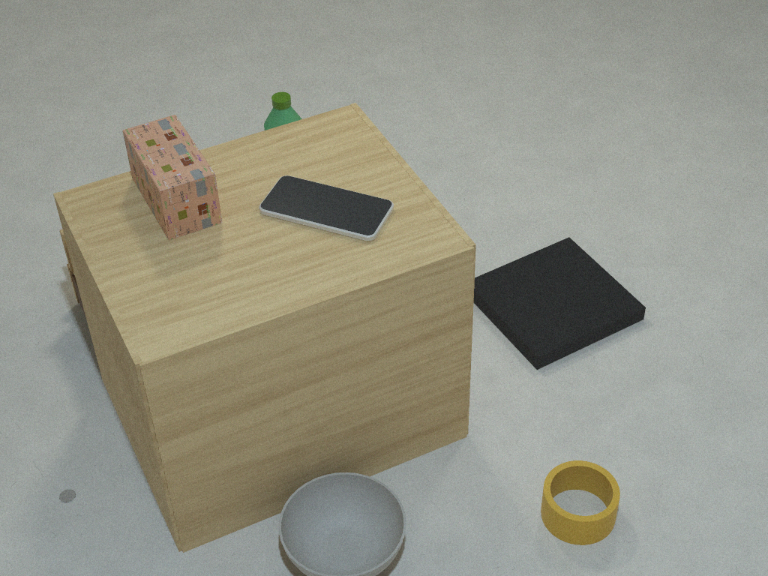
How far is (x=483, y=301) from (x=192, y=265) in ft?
1.765

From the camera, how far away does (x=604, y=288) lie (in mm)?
1785

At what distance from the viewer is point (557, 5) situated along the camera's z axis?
241.7cm

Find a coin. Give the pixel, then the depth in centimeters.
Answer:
(67, 496), 156.0 centimeters

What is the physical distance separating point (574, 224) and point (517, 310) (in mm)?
245

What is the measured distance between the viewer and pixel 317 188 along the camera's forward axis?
57.53 inches

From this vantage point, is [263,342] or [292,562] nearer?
[263,342]

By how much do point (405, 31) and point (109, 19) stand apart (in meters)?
0.588

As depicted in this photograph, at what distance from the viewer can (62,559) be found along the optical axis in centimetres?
149.3

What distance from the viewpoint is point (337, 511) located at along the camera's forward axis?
1519mm

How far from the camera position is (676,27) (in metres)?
2.349

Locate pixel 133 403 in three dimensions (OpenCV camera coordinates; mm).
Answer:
(-292, 135, 1420)

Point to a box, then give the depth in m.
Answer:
(555,302), 1.765 m

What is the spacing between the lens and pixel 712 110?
7.044ft

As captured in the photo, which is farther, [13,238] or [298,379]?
[13,238]

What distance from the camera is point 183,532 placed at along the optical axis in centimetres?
147.1

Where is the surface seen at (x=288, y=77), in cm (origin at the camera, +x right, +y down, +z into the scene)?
(-17.7, -38.8, 225.1)

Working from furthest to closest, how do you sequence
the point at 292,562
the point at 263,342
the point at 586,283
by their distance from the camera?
the point at 586,283, the point at 292,562, the point at 263,342

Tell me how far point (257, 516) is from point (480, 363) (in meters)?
0.396
